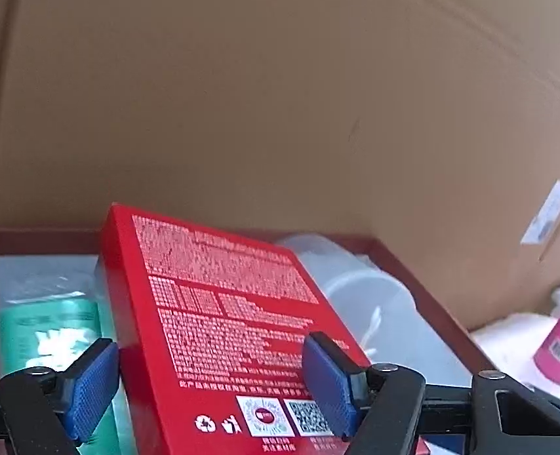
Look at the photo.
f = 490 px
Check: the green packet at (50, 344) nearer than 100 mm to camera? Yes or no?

No

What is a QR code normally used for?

Scanning to open a link or information

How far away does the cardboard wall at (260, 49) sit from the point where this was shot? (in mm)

Approximately 250 mm

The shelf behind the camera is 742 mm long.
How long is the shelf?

The shelf is 742 mm long.

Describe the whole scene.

A red box covered in small white print sits tilted between two dark gripper fingers with blue pads. A green item lies to its left and a whitish, hollow cylindrical object is behind it. A large plain brown surface that looks like cardboard fills the background.

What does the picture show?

It shows a close-up from a gripper of a printed package among other items in front of a brown backdrop.

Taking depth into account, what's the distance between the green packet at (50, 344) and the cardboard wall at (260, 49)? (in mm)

Approximately 180 mm

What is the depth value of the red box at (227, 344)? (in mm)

Approximately 152 mm

